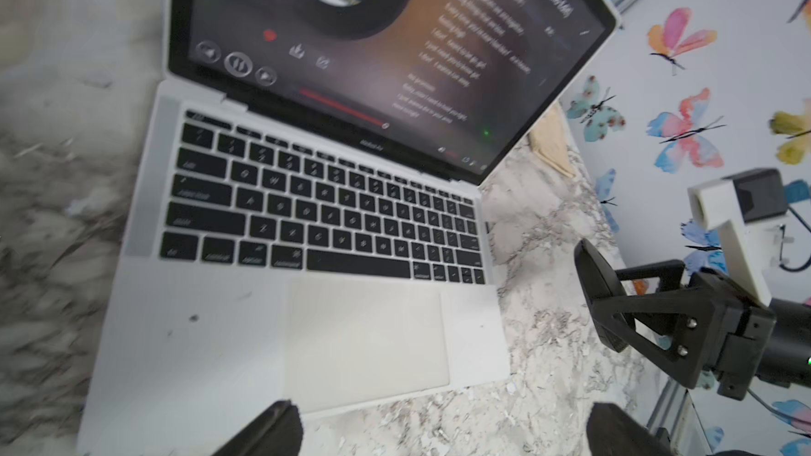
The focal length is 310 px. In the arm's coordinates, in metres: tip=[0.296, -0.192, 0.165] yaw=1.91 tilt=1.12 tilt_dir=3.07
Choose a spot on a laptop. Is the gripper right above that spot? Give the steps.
Laptop: pixel (357, 84)
Where the gripper would land: (295, 420)
Gap right in the picture ≈ -0.021 m (measured in the arm's xy plane; from this camera angle, the point appears right of the landing spot)
Gap up in the picture ≈ 0.214 m
Picture right, in the arm's axes = (cos(yaw), sin(yaw)) = (cos(1.91), sin(1.91)) = (-0.333, 0.943)
Picture up, in the arm's axes = (-sin(yaw), cos(yaw)) = (-0.943, -0.333)
Move = gap right · picture right + gap up · picture up = -0.021 · (-0.333, 0.943) + 0.214 · (-0.943, -0.333) = (-0.195, -0.091) m
New position = tip + move = (0.296, -0.192) + (-0.195, -0.091) = (0.101, -0.283) m
Distance to move = √((-0.195)² + (-0.091)²) = 0.215 m
Lined up (within 0.02 m)? 0.215 ≥ 0.02, so no
